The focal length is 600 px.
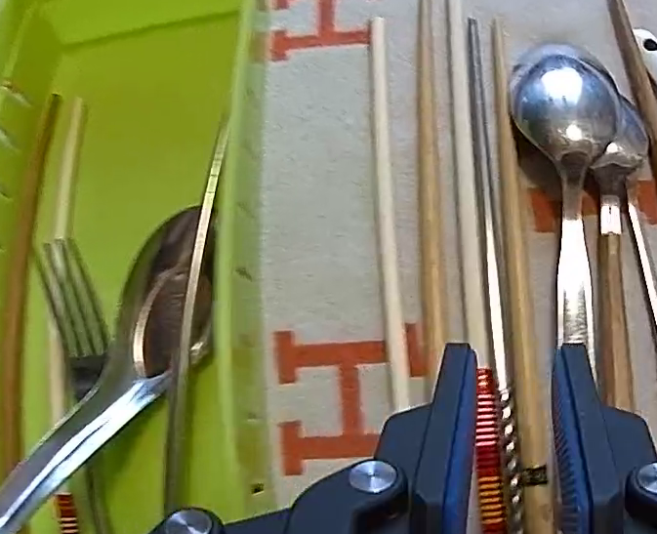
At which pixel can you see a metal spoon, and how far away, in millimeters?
(172, 294), 188 millimeters

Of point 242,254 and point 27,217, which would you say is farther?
point 27,217

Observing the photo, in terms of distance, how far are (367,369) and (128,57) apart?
0.167 m

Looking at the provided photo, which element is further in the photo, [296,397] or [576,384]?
[296,397]

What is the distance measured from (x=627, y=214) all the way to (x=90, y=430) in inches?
7.55

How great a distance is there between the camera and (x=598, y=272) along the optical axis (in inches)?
7.09

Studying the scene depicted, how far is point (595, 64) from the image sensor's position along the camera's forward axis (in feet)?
0.661

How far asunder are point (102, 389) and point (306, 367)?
69 mm

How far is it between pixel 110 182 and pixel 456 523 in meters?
0.190

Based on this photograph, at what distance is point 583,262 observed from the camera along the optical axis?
17.9 centimetres

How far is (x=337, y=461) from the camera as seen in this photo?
0.179 m

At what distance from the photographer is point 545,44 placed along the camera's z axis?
212 mm

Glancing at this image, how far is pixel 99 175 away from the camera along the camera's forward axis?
22.5cm

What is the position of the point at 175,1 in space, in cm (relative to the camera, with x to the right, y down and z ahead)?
(-7.0, -10.7, 23.1)

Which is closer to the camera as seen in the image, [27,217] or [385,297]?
[385,297]

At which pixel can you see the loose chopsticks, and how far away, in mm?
(484, 177), 196 mm

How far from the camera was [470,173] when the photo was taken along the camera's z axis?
19.7 cm

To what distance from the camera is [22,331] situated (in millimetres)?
210

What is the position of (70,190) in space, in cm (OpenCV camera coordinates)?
(-10.5, -2.7, 22.5)

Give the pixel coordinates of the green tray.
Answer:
[235,20]

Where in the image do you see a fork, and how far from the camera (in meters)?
(74, 304), 0.205 meters
